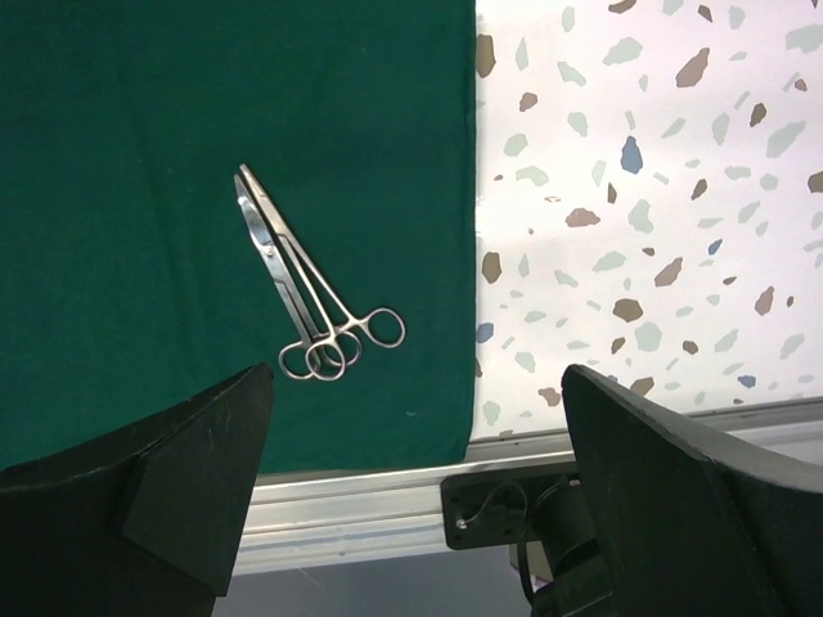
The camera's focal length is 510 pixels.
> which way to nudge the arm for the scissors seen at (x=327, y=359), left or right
Left.
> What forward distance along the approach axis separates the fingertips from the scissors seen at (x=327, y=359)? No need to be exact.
~109mm.
